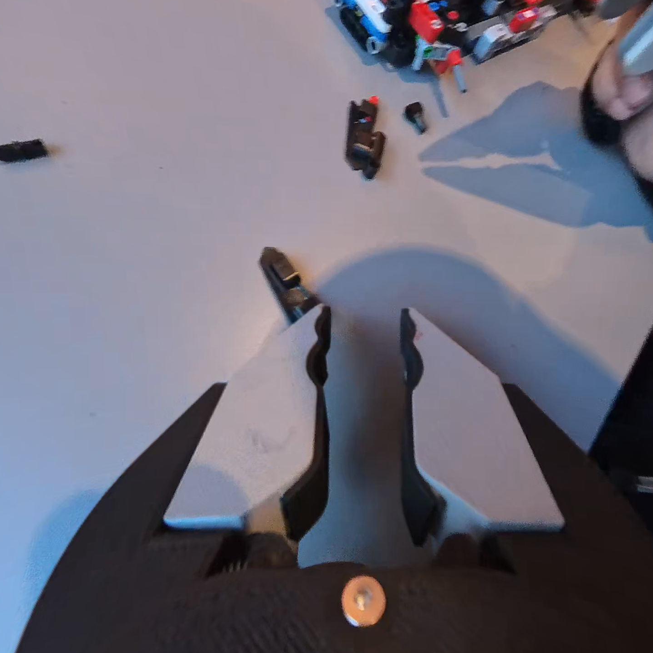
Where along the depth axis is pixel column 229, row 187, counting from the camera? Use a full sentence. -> From the lens, pixel column 229, row 187 is about 17.5 cm away.
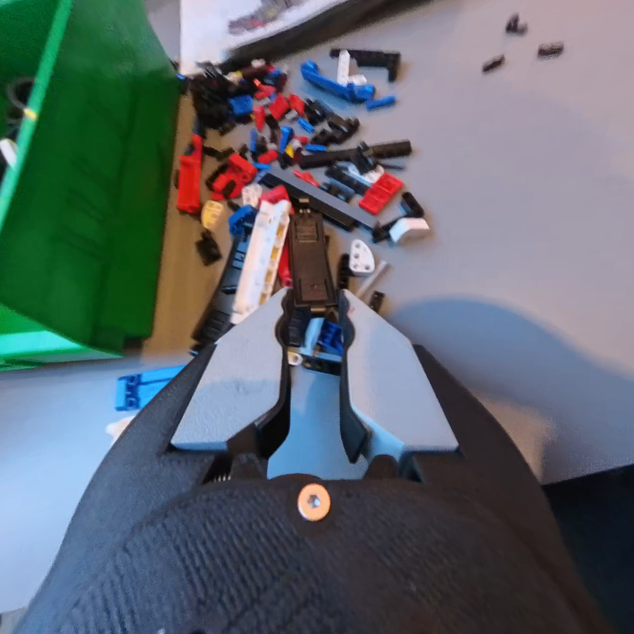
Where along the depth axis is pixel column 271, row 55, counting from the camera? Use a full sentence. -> From the lens, pixel column 271, row 55 is about 26.3 cm away.
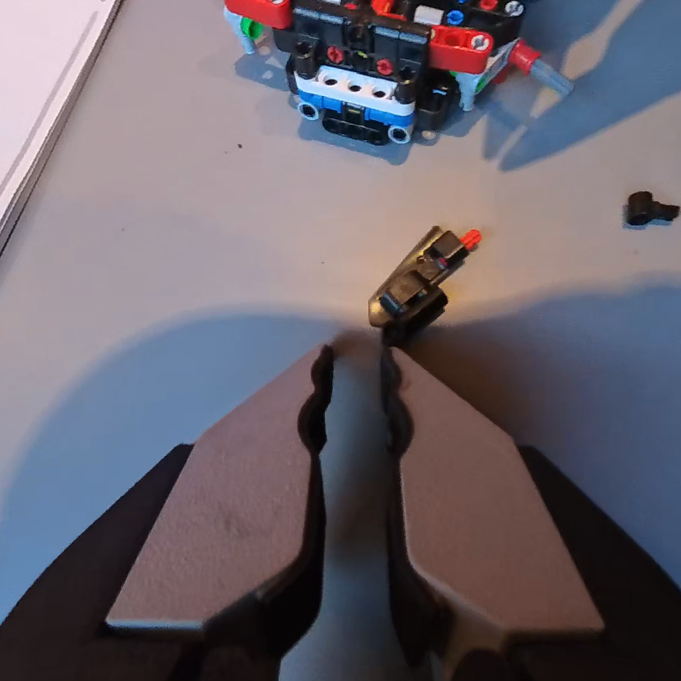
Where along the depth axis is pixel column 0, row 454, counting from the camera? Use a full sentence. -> From the lens, pixel column 0, row 454 is about 15.3 cm away.
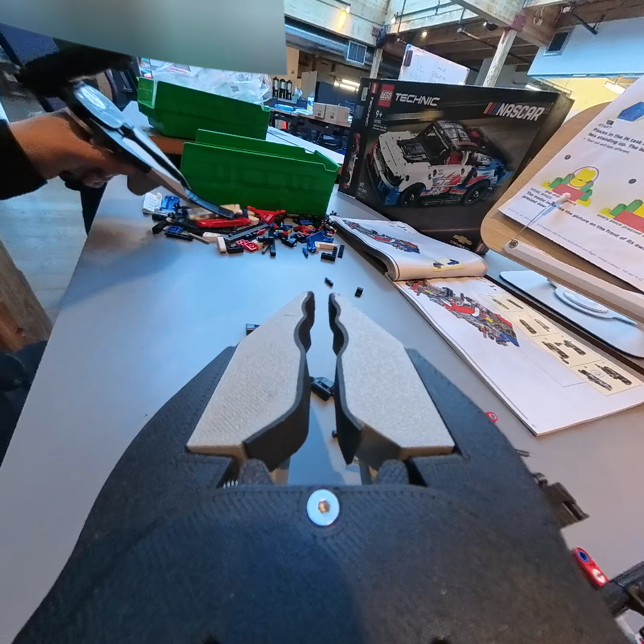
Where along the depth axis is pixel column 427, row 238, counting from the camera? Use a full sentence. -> From the lens, pixel column 427, row 238 is about 55.5 cm away.
